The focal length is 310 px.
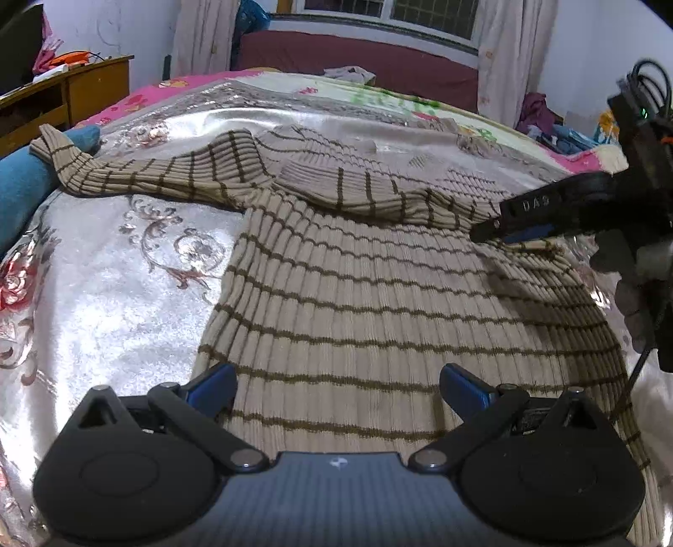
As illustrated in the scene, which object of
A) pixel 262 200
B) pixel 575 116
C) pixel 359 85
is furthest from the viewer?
pixel 575 116

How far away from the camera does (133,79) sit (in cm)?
136.2

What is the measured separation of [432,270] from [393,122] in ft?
1.809

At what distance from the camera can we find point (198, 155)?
277 millimetres

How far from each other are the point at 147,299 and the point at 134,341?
0.032 metres

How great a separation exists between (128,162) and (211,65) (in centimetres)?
206.0

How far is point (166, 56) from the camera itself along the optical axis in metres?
1.514

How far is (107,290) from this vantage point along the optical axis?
164 mm

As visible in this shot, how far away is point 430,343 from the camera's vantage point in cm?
18.4

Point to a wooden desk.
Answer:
(72,93)

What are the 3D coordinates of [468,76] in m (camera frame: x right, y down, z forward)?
(0.841, -1.378, 1.529)

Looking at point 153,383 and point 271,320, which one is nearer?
point 153,383

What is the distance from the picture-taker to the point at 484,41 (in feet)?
4.388

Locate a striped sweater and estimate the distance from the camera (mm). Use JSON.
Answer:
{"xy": [379, 303], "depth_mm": 203}

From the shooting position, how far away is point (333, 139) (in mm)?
383

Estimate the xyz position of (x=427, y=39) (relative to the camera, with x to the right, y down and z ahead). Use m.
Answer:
(0.602, -1.679, 1.518)

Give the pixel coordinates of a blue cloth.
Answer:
(25, 185)

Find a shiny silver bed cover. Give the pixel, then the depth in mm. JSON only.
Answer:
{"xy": [109, 269], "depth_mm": 175}

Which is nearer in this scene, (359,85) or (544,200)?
(544,200)

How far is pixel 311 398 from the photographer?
15.2cm

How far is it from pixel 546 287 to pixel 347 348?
209 mm
